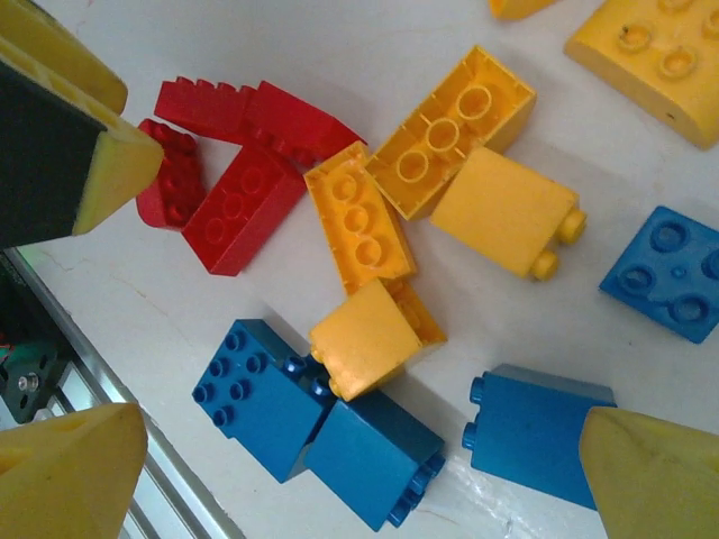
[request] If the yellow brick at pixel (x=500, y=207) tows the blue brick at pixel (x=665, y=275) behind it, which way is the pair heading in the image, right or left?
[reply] left
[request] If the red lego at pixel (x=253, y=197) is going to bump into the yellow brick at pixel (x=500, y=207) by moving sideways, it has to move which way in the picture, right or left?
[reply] right
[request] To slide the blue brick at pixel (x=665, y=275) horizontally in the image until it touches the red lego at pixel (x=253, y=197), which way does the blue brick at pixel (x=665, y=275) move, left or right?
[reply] left
